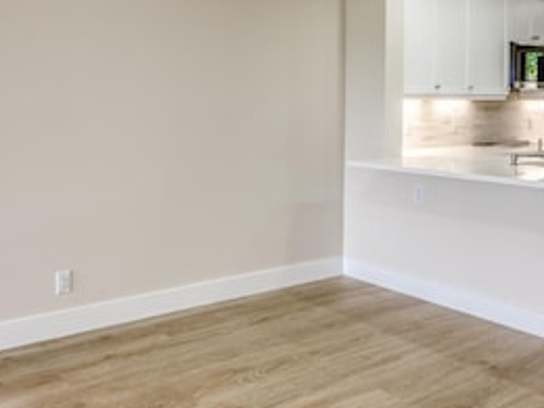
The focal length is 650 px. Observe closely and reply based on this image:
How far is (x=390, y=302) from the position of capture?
179 inches

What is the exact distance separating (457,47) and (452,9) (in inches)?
11.7

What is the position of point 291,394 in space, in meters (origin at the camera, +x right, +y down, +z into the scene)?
(0.08, 0.86, 3.17)

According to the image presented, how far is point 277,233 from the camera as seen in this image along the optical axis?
187 inches

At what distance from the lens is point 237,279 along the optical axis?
14.9 feet

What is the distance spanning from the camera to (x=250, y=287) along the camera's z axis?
15.2 ft

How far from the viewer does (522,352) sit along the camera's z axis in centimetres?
377

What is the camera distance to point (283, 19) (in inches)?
178

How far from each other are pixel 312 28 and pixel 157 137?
1506 millimetres

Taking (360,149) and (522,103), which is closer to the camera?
(360,149)

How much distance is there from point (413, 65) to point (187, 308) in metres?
2.38

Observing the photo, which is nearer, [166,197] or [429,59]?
[166,197]

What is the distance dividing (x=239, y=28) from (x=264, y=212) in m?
1.31

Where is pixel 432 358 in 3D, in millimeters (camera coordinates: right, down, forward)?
(837, 796, 3636)

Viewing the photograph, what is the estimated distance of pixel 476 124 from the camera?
5.89 meters

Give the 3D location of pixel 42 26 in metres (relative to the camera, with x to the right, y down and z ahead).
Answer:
(-1.28, -0.99, 3.45)

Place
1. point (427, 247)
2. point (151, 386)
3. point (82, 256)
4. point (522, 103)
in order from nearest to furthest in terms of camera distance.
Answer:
point (151, 386) < point (82, 256) < point (427, 247) < point (522, 103)

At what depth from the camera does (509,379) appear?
3.41 m

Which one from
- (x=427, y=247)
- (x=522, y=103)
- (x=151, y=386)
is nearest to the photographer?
(x=151, y=386)

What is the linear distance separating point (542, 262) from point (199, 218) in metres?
2.10

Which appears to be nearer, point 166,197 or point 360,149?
point 166,197

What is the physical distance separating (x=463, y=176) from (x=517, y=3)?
8.28ft

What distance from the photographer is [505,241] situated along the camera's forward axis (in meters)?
4.17
